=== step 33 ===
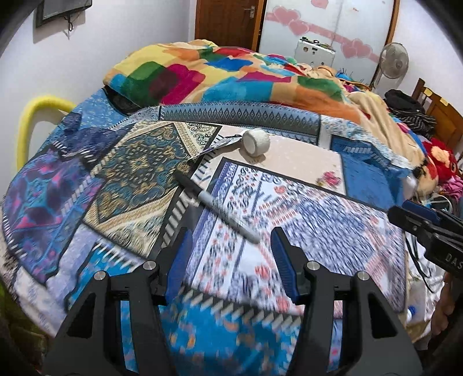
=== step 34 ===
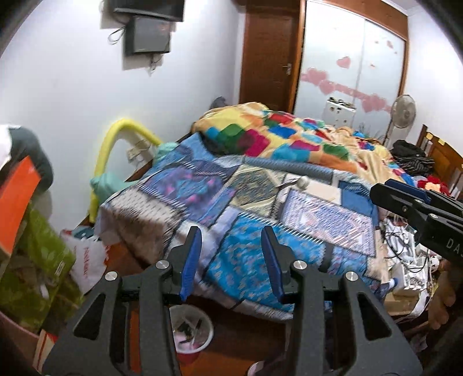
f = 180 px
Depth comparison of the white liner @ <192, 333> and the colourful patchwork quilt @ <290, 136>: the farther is the colourful patchwork quilt.
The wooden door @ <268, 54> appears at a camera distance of 2172 millimeters.
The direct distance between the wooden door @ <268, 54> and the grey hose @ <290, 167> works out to 2488 millimeters.
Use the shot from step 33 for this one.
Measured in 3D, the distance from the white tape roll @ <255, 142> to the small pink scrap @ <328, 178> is 124 millimeters.
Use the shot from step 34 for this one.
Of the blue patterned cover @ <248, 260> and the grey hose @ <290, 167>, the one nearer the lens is the blue patterned cover.
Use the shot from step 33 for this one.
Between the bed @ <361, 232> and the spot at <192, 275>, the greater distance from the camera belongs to the bed @ <361, 232>.
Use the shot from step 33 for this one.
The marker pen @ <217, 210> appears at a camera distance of 188 millimeters.
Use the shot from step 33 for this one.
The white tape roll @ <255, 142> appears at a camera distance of 224 millimeters.
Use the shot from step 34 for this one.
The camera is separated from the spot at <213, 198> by 514 millimeters.
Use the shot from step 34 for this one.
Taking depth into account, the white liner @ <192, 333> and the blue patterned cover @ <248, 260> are 462 millimeters apart.
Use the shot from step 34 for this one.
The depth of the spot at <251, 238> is 410 millimeters.
